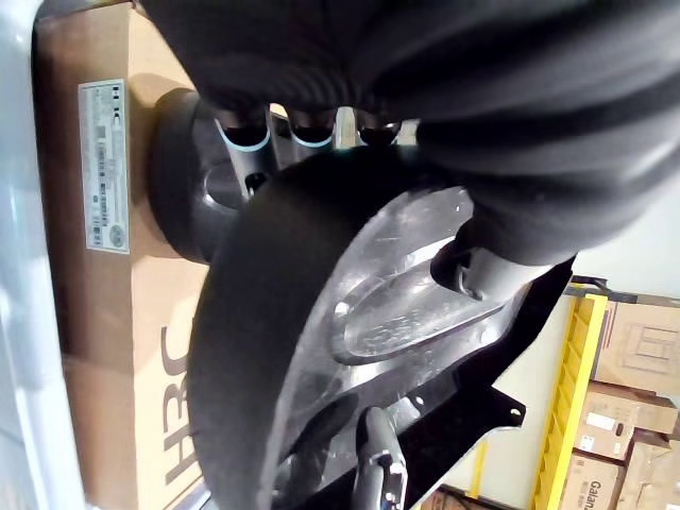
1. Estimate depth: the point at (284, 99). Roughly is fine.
About 3 in.
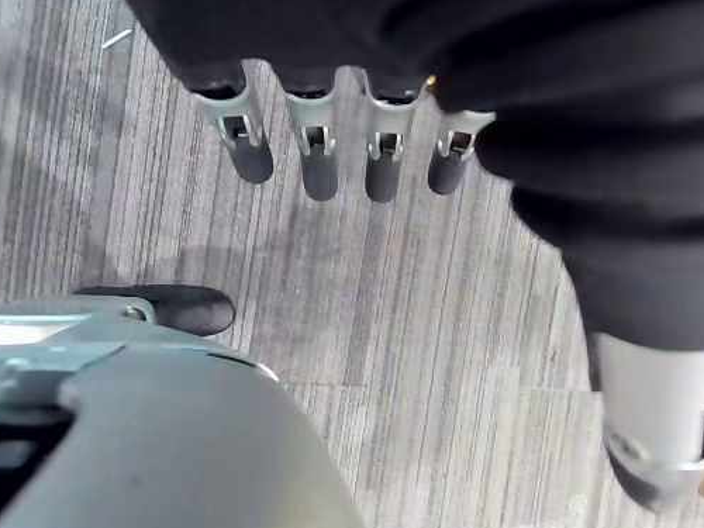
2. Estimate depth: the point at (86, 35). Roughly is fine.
About 21 in.
